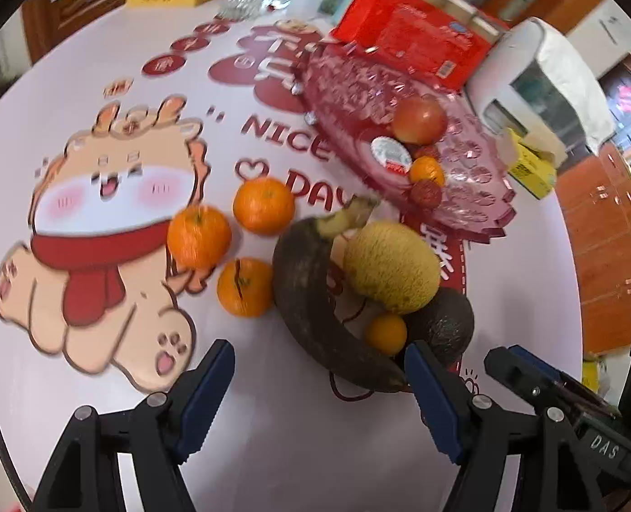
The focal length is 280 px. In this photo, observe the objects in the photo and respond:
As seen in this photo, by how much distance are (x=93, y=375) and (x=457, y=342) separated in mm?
271

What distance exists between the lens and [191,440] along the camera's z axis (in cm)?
6.4

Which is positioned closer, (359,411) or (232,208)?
(359,411)

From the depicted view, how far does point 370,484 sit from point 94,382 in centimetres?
22.8

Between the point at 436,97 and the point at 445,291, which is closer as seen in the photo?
the point at 445,291

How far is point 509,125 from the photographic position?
1.399ft

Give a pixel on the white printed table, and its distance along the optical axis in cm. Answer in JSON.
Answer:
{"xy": [299, 454], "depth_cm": 16.4}

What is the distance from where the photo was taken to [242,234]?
0.212 m

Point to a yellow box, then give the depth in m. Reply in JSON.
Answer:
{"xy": [529, 169], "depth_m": 0.391}

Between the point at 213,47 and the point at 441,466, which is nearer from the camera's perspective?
the point at 441,466

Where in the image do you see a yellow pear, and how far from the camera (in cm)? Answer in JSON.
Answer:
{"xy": [390, 266], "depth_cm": 17.3}

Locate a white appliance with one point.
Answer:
(540, 78)

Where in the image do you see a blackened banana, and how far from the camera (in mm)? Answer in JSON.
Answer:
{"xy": [309, 295], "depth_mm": 157}

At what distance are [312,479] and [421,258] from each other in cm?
18.0

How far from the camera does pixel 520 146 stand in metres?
0.393

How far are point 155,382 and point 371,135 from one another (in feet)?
1.069

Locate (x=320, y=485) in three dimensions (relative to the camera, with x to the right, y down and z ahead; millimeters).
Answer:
(3, 172, 158)

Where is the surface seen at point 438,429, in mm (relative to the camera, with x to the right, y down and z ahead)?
(41, 56, 72)

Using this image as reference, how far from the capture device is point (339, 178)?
0.265m

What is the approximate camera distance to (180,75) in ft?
0.835

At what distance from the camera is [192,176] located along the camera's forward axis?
0.215 meters

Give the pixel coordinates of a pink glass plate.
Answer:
(349,78)

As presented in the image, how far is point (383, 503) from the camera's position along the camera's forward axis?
0.163 m
